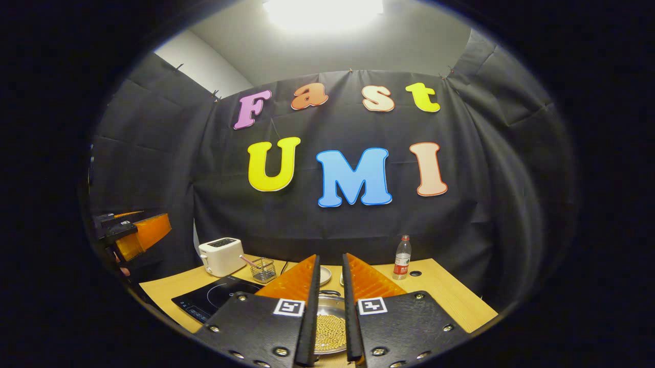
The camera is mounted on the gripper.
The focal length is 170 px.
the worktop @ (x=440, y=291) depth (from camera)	37 centimetres
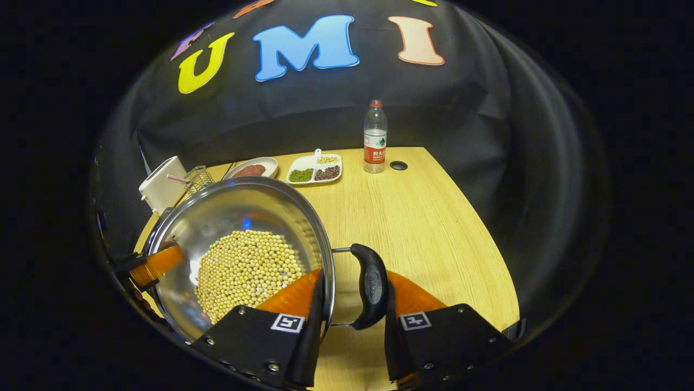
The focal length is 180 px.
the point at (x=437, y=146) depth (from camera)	58 centimetres
